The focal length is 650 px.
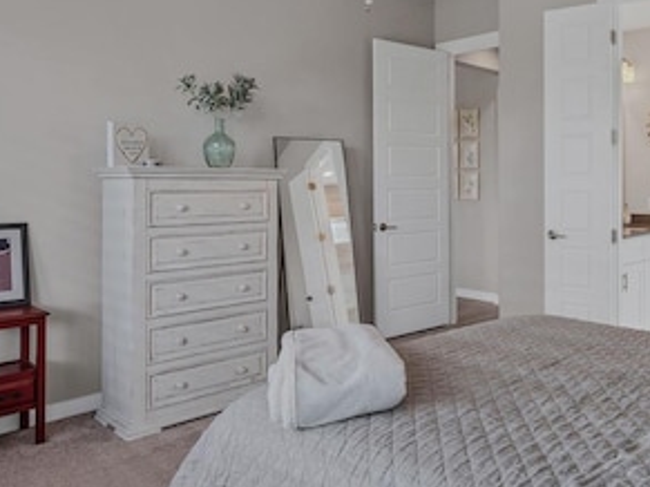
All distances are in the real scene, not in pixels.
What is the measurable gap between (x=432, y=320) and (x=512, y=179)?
1496 mm

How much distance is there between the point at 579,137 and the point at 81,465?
3.16 meters

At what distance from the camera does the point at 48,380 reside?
3.86 meters

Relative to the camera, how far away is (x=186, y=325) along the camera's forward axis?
3.66 meters

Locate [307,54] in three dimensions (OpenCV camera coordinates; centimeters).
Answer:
(-10, -135, 471)

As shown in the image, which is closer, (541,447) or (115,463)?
(541,447)

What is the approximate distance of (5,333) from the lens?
3695 mm

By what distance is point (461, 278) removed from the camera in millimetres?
7285

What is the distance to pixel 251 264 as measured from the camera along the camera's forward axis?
12.8ft

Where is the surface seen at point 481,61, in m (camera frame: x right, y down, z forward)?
(1.62, -1.89, 6.46)

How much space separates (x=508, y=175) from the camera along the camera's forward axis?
4.40 metres

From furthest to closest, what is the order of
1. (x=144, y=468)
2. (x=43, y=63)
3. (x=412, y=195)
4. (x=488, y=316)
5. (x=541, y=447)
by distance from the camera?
(x=488, y=316) > (x=412, y=195) > (x=43, y=63) > (x=144, y=468) > (x=541, y=447)

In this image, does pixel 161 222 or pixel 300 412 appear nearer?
pixel 300 412

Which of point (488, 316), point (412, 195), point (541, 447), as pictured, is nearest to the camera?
point (541, 447)

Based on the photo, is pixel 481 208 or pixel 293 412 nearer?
pixel 293 412

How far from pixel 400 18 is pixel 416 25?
0.57 ft

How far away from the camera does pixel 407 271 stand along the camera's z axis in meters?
5.15

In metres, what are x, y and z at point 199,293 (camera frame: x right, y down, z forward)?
(-0.63, 0.26, 3.70)

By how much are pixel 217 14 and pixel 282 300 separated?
1924 millimetres

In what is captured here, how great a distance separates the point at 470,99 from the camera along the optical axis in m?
7.07

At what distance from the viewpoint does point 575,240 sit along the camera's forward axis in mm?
3876

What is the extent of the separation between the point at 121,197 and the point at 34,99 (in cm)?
69

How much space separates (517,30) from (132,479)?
3445 mm
